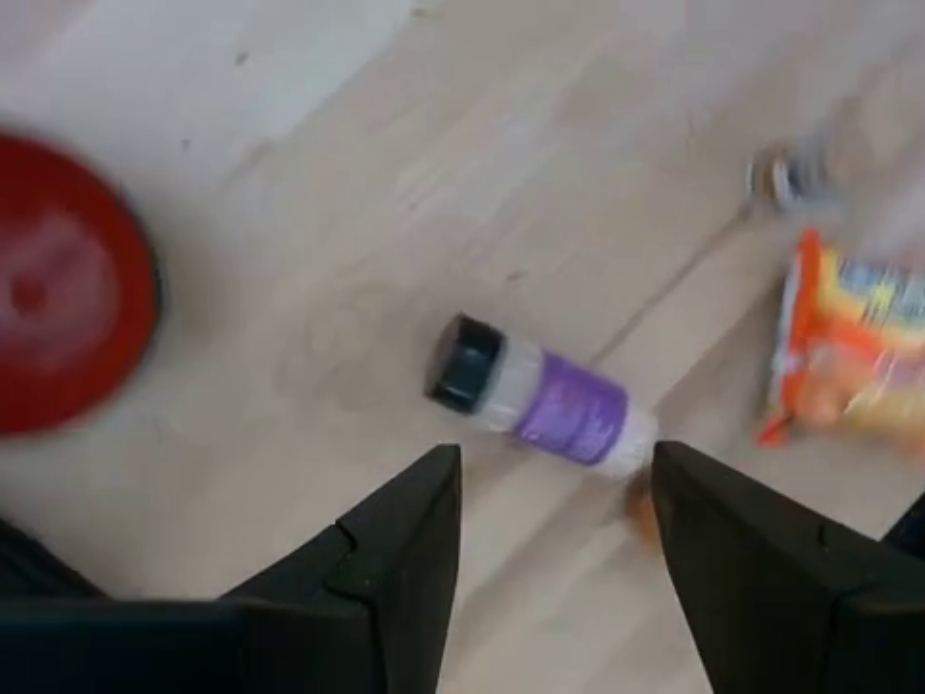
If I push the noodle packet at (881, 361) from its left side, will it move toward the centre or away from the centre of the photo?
Away from the centre.
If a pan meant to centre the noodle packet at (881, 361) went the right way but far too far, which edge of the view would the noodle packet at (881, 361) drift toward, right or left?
Left.
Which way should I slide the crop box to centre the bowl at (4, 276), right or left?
Left.
